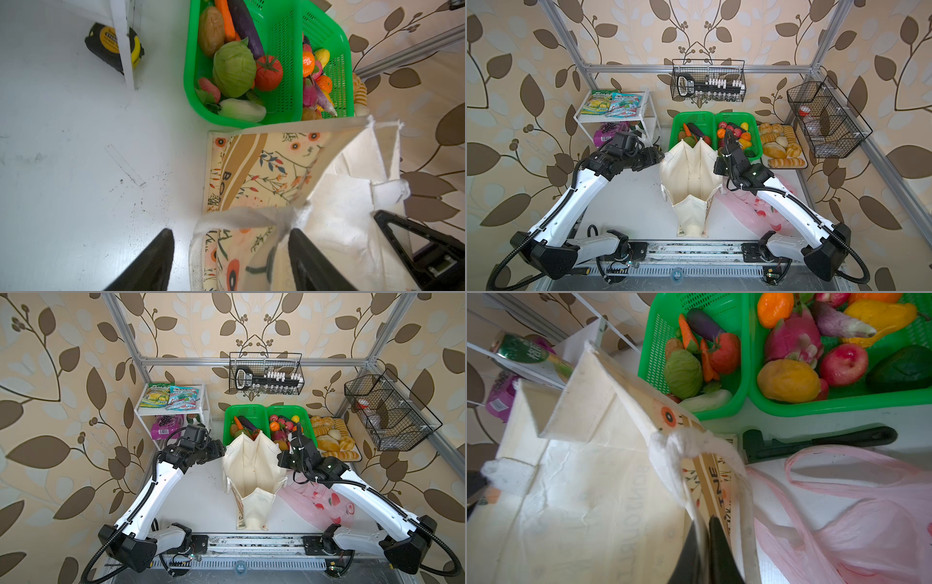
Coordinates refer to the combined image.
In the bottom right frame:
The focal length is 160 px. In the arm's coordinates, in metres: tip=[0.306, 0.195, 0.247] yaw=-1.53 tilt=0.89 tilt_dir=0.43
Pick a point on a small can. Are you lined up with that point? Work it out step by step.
Small can: pixel (522, 352)
Where the gripper would land, going straight down: (758, 504)
Gap right in the image ~ -0.342 m
Gap up in the image ~ 0.243 m
Image right, in the arm's axes = (cos(yaw), sin(yaw)) = (cos(-1.53), sin(-1.53)) = (0.041, -0.999)
Image up, in the arm's axes = (-sin(yaw), cos(yaw)) = (0.999, 0.041)
Move = gap right * image right + gap up * image up = -0.342 * (0.041, -0.999) + 0.243 * (0.999, 0.041) = (0.229, 0.352) m
Goal = tip + move = (0.306, 0.195) + (0.229, 0.352) = (0.535, 0.547) m
Distance to move = sqrt(0.229**2 + 0.352**2) = 0.420 m
Lined up (within 0.02 m)? 0.420 >= 0.02, so no
